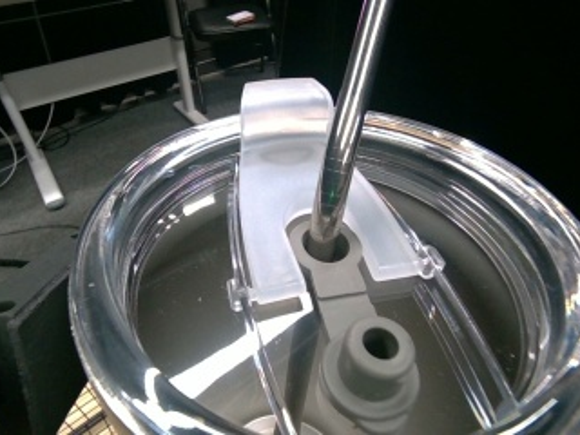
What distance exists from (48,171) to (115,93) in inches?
26.08

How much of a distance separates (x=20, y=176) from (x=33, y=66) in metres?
0.462

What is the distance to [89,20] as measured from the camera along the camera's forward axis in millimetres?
1593

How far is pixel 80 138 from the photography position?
6.100ft

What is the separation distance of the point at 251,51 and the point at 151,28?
854 mm

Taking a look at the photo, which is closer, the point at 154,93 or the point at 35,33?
the point at 35,33

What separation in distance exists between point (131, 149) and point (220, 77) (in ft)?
2.925

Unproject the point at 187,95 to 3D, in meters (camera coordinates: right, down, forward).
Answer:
(-0.517, -0.616, 1.955)

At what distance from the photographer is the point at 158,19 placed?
5.757ft

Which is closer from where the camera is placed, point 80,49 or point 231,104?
point 80,49

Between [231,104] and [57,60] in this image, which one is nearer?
[57,60]

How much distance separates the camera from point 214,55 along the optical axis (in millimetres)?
2361

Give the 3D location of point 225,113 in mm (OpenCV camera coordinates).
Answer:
(-341, -549, 2056)

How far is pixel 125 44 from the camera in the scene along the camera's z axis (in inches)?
68.02

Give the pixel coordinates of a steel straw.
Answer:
[347, 116]

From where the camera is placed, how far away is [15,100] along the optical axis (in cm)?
152.9

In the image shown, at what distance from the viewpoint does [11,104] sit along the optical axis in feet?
4.880

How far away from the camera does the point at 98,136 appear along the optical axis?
6.171 ft

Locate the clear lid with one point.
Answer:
(347,272)
